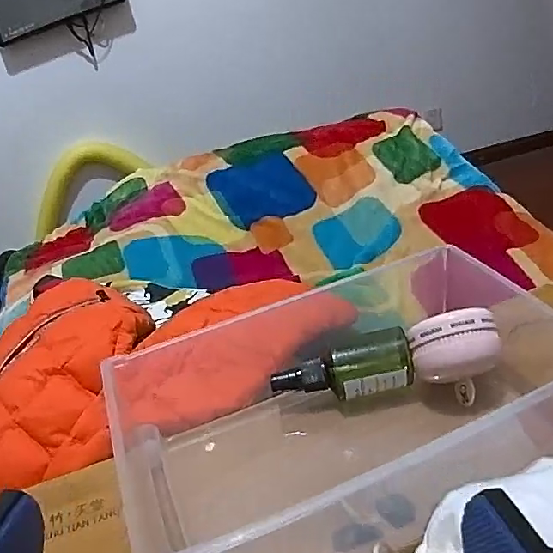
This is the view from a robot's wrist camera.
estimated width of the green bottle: 3 centimetres
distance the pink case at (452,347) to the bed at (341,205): 56 centimetres
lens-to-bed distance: 82 centimetres
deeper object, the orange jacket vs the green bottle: the orange jacket
